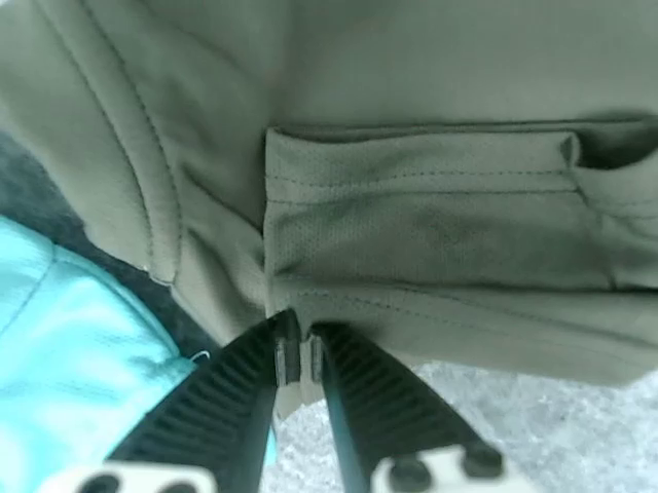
Q1. Range to the teal shirt at pixel (62, 350) (m)? Roughly is fine. Use a full sentence.
A1. The distance between the camera and the teal shirt at pixel (62, 350) comes out to 0.12 meters.

Q2. Estimate how far the teal shirt at pixel (62, 350) lies from the olive shirt at pixel (411, 227) in the physical scene. I need it in m. Roughly is fine. Use a full sentence.
A2. The olive shirt at pixel (411, 227) and the teal shirt at pixel (62, 350) sit about 0.10 meters from each other.

Q3. What distance is the olive shirt at pixel (411, 227) from the camera at (m)? Roughly is fine. Use a full sentence.
A3. The olive shirt at pixel (411, 227) sits 0.13 meters from the camera.

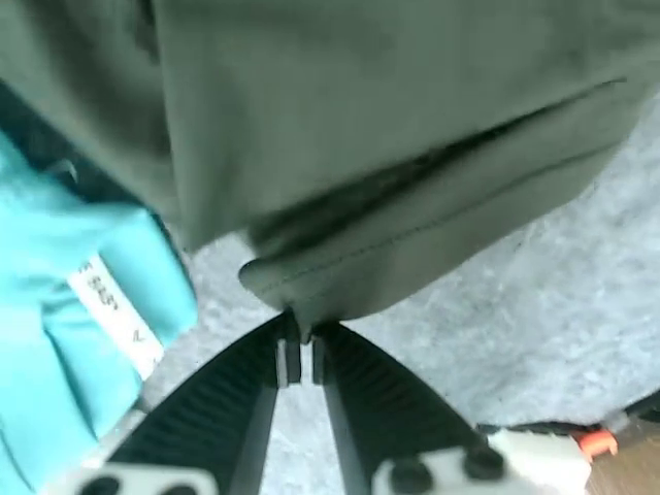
Q4. Range to the white label at pixel (109, 309) (m)? Roughly is fine. Use a full sentence.
A4. The distance between the camera and the white label at pixel (109, 309) comes out to 0.13 meters.

Q5. Estimate how far the white label at pixel (109, 309) lies from the surface at (255, 95) in the physical scene. I need it in m. Roughly is fine. Use a full sentence.
A5. The surface at (255, 95) and the white label at pixel (109, 309) sit about 0.07 meters from each other.

Q6. What distance is the surface at (255, 95) from the camera at (m)? Roughly is fine. Use a full sentence.
A6. The surface at (255, 95) sits 0.11 meters from the camera.

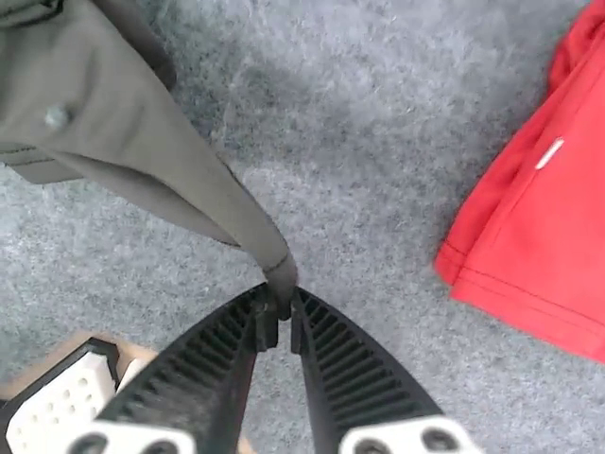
Q7. Range to the surface at (287, 119) (m)? Roughly is fine. Use a full sentence.
A7. The distance between the camera and the surface at (287, 119) comes out to 0.21 meters.

Q8. Estimate how far the surface at (508, 308) lies from the olive shirt at pixel (114, 124) in the physical scene. I need it in m. Roughly is fine. Use a full sentence.
A8. The olive shirt at pixel (114, 124) and the surface at (508, 308) sit about 0.20 meters from each other.

Q9. What distance is the surface at (413, 172) from the camera at (m)? Roughly is fine. Use a full sentence.
A9. The surface at (413, 172) sits 0.22 meters from the camera.

